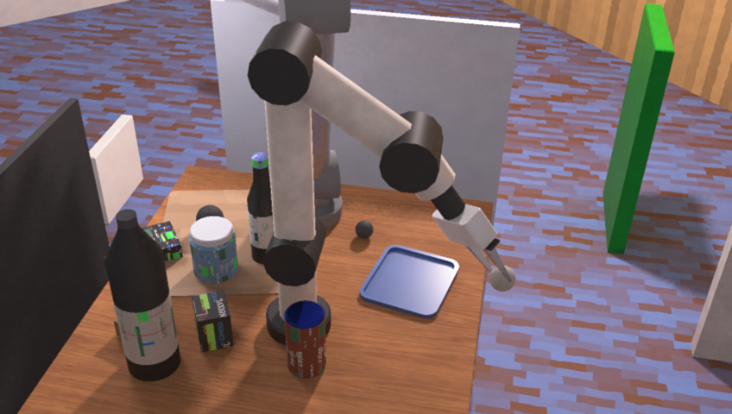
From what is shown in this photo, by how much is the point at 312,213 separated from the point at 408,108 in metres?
0.759

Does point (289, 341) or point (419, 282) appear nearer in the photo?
point (289, 341)

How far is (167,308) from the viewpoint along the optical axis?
4.269ft

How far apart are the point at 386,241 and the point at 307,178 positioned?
0.446m

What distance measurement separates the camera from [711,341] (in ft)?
8.391

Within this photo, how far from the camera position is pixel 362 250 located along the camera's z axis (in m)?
1.649

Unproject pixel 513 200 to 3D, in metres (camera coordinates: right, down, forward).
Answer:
(0.596, -0.026, 3.309)

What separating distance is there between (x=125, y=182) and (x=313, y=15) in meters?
2.095

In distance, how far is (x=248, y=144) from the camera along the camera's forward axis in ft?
7.071

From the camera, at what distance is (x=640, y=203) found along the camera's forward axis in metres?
3.302

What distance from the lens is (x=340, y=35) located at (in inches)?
75.83

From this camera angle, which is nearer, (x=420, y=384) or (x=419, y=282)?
(x=420, y=384)

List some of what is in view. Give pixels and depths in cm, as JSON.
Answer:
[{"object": "box", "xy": [212, 321], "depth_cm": 137.9}, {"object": "can", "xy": [306, 338], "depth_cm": 131.0}]

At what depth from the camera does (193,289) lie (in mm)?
1542

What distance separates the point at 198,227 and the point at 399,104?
680 millimetres

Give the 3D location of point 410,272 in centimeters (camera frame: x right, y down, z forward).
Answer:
(8.6, 12.8, 158.9)

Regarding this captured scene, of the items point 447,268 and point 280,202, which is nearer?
point 280,202

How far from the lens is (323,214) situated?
1684mm
